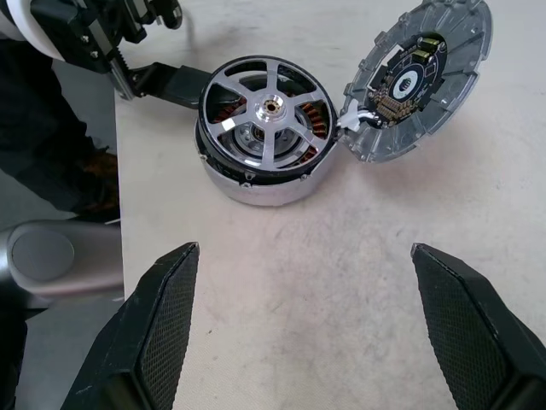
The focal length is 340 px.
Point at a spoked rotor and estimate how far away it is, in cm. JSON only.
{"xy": [265, 108], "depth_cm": 20.1}
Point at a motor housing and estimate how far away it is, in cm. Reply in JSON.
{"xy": [260, 189], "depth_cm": 19.8}
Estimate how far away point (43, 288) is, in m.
0.32
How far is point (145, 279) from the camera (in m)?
0.08
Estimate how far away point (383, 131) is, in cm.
17.6
